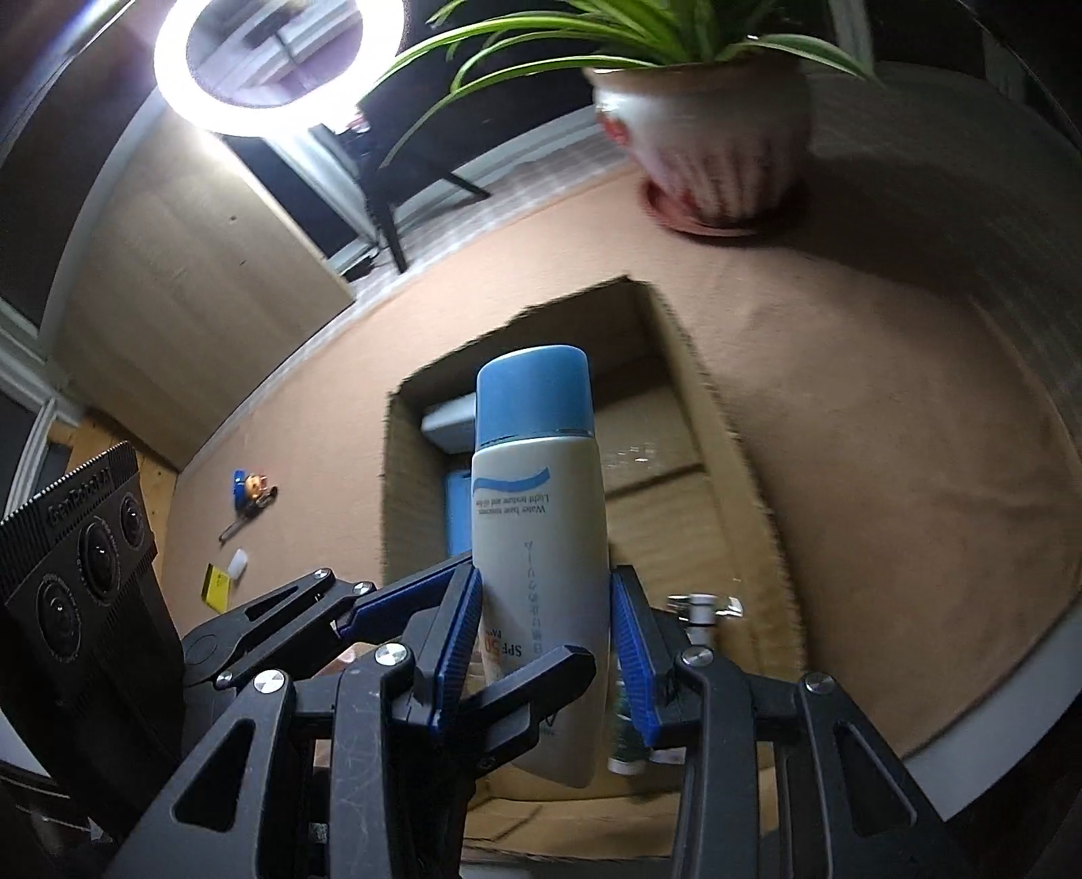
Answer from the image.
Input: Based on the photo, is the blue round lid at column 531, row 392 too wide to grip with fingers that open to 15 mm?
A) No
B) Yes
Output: B
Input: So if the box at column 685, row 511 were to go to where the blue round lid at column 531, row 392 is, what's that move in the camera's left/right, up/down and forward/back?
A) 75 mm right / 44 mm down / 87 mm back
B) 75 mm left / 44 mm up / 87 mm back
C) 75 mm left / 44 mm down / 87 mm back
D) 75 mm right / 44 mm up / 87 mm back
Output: B
